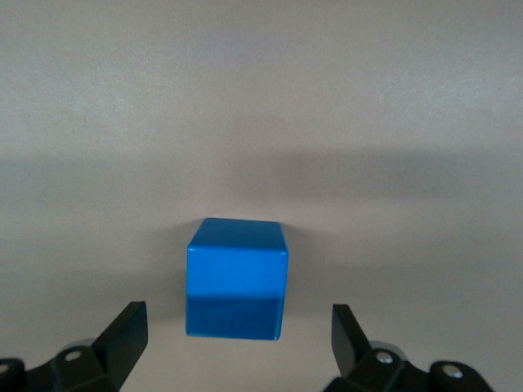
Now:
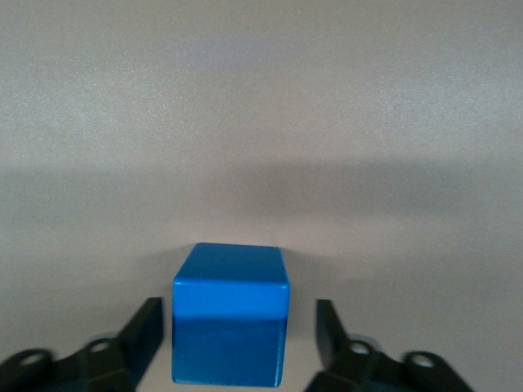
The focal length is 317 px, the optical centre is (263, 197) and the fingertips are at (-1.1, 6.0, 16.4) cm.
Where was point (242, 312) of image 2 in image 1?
[247, 274]
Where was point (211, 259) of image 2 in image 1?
[219, 230]
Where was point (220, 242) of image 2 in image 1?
[226, 217]
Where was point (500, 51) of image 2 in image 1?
[483, 44]
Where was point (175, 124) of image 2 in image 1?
[185, 110]
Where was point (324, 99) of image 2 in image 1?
[322, 87]
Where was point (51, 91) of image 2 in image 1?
[73, 78]
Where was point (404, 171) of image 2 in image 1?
[393, 155]
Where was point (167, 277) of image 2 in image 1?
[180, 247]
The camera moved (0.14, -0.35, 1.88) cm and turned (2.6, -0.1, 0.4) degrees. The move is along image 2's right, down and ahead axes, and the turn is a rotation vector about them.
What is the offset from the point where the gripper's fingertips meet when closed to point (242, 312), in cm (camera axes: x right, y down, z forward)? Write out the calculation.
In image 1: (247, 274)
Lens distortion: small
With the camera's turn undone = (247, 274) rotated by (-2.6, 0.1, -0.4) degrees = (248, 290)
Parallax in y = 290 − 312 = -22 px
Pixels from centre = 290 − 197 = 93 px
Depth = (focal length × move down − pixels from centre × move ahead) ÷ parallax = (317 × (-0.35) − 93 × 1.88) ÷ (-22) = (-110.95 − 174.84) ÷ (-22) = -285.79 ÷ (-22) = 13.0 cm
Right of the camera = (x − centre x) × depth ÷ focal length = (242 − 263) × 13.0 ÷ 317 = -0.9 cm
Down from the camera = (y − centre y) × depth ÷ focal length = (312 − 197) × 13.0 ÷ 317 = 4.7 cm
Offset = (right, down, depth) − fingertips = (-0.9, 4.7, 13.0) − (-1.1, 6.0, 16.4) = (0.2, -1.3, -3.4) cm
Between the fingers? maybe
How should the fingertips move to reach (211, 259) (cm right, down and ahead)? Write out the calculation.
In image 1: (219, 230)
Lens distortion: small
With the camera's turn undone = (219, 230) rotated by (-2.6, 0.1, -0.4) degrees = (220, 245)
Parallax in y = 245 − 259 = -14 px
Pixels from centre = 245 − 197 = 48 px
Depth = (focal length × move down − pixels from centre × move ahead) ÷ parallax = (317 × (-0.35) − 48 × 1.88) ÷ (-14) = (-110.95 − 90.24) ÷ (-14) = -201.19 ÷ (-14) = 14.4 cm
Right of the camera = (x − centre x) × depth ÷ focal length = (211 − 263) × 14.4 ÷ 317 = -2.4 cm
Down from the camera = (y − centre y) × depth ÷ focal length = (259 − 197) × 14.4 ÷ 317 = 2.8 cm
Offset = (right, down, depth) − fingertips = (-2.4, 2.8, 14.4) − (-1.1, 6.0, 16.4) = (-1.3, -3.2, -2.0) cm
Between the fingers? no
